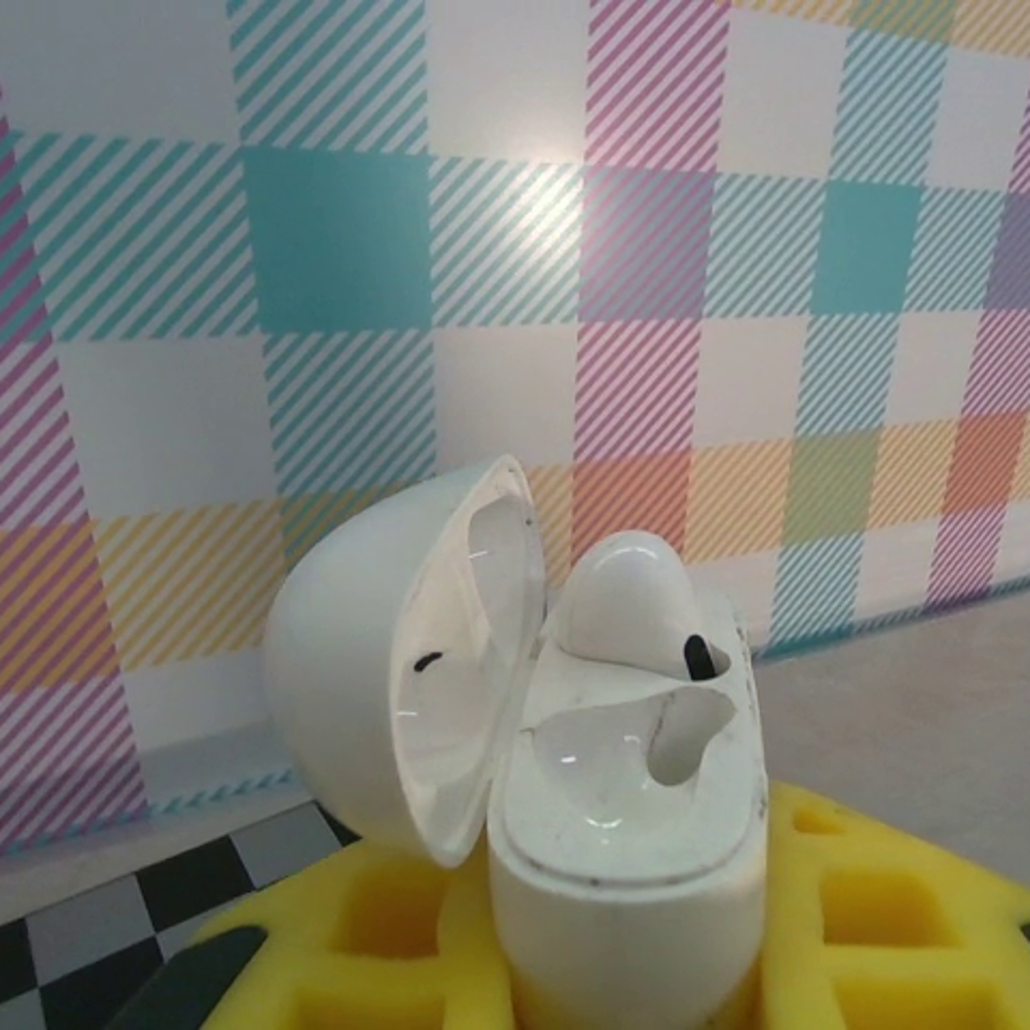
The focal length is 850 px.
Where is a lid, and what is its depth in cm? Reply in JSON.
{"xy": [404, 623], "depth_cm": 5.7}
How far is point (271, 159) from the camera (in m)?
0.399
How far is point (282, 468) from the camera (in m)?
0.451
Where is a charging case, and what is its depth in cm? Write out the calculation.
Pixel: (438, 717)
Edges: (356, 517), (757, 956)
Size in the image = sqrt((757 - 356)^2 + (956 - 517)^2) = 595 px
Actual size ≈ 4.4 cm
Distance = focal length * actual size / size in the image = 850 * 4.4 / 595 = 6.3 cm
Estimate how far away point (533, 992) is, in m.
0.057
